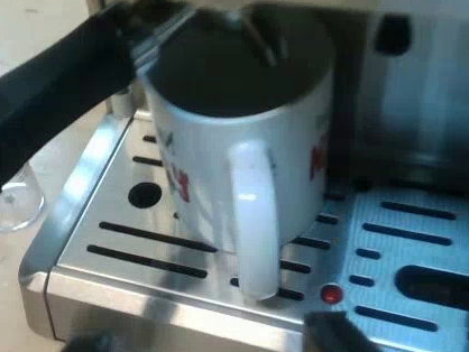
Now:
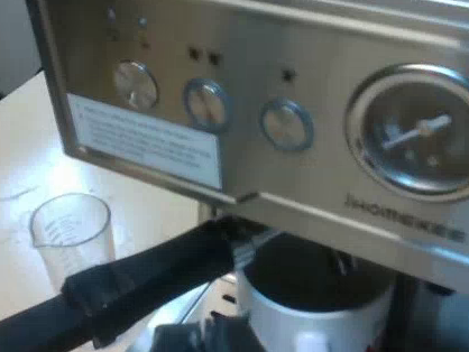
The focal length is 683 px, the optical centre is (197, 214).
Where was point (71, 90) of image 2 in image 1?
out of view
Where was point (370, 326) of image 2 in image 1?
[313, 123]
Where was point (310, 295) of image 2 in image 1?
[237, 98]
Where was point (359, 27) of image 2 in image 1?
out of view
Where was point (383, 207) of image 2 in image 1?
out of view
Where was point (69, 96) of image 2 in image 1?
out of view
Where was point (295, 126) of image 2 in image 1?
out of view
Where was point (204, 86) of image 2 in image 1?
out of view
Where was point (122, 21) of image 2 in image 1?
out of view
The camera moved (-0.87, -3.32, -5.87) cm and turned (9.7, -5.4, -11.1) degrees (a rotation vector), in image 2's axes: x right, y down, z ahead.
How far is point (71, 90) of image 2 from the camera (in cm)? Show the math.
Same point in image 1: out of view, so can't triangulate
Depth ≈ 27.6 cm
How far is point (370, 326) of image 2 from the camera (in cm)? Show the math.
Same point in image 1: (313, 123)
Lens distortion: small
With the camera's turn undone = (313, 123) rotated by (-9.7, 5.4, 11.1) degrees = (384, 269)
Shift in y = 269 − 326 = -57 px
Pixels from centre = 269 − 214 = 55 px
Depth = (focal length × move down − pixels from centre × move ahead) ÷ shift = (683 × (-3.32) − 55 × (-5.87)) ÷ (-57) = (-2267.56 − (-322.85)) ÷ (-57) = -1944.71 ÷ (-57) = 34.1 cm
